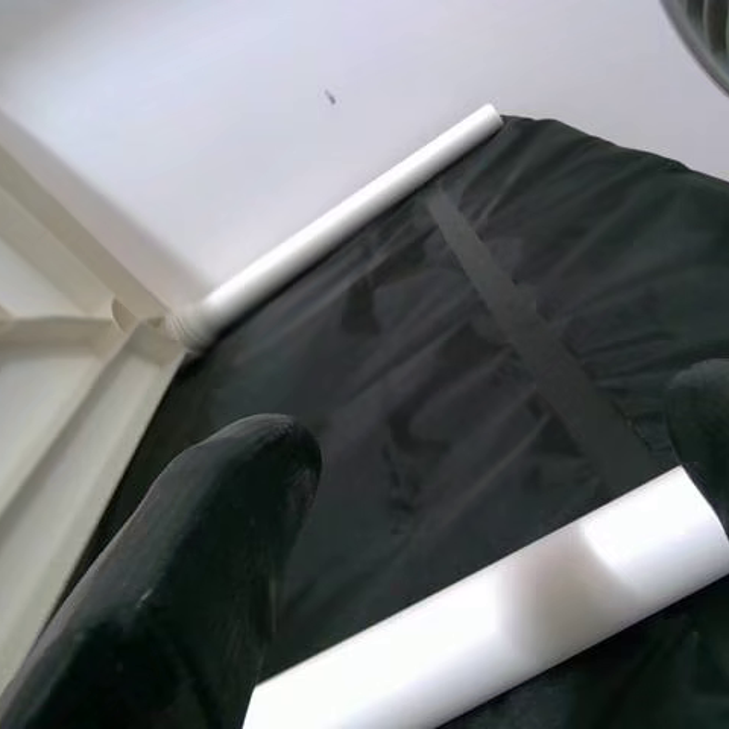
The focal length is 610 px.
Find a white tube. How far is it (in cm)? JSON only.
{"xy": [193, 325], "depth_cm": 60.7}
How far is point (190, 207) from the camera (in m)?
0.594
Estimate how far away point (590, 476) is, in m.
0.201
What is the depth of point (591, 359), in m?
0.254
